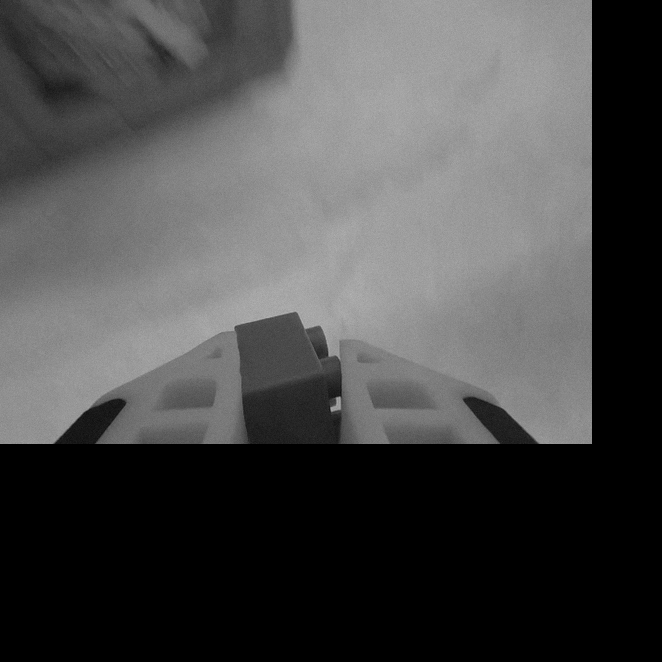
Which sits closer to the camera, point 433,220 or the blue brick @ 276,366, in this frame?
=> blue brick @ 276,366
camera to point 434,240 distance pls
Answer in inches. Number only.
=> 10.8
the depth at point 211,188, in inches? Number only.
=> 9.6
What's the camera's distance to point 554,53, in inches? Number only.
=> 14.3
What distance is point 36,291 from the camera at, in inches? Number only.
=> 8.1
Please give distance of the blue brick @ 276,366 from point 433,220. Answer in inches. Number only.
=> 9.3
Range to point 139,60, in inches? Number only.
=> 8.7
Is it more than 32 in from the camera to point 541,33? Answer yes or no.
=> no
